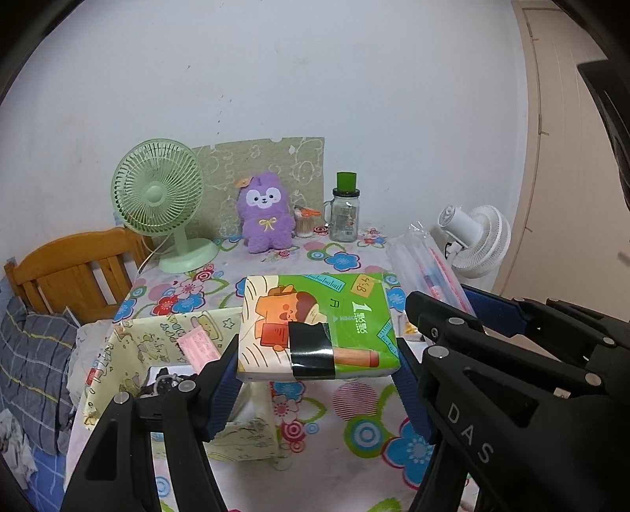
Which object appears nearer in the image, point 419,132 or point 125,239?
point 125,239

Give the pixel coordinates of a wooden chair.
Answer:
[75, 268]

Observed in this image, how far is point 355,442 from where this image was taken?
8.70 inches

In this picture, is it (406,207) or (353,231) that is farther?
(406,207)

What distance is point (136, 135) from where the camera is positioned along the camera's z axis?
0.455 meters

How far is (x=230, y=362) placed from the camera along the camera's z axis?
0.090 m

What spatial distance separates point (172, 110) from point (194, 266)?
1.462 ft

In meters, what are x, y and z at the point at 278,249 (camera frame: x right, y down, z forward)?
(-0.100, -0.065, 0.617)

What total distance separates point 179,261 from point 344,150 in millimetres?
560

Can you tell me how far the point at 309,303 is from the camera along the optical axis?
0.360 feet

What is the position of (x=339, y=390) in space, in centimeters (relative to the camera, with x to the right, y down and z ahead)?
(2.8, 14.6, 28.4)

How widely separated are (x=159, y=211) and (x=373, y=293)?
1.558 ft

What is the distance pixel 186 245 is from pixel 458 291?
0.618 meters

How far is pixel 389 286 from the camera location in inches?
18.80

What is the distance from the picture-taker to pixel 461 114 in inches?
25.47

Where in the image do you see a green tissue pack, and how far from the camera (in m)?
[319,327], 0.103 m

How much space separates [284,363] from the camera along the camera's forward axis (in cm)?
9.4

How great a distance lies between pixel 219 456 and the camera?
176 mm

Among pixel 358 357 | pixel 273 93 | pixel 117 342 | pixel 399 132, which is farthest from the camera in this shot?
pixel 399 132

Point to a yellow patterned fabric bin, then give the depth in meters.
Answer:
(157, 346), 0.262 meters
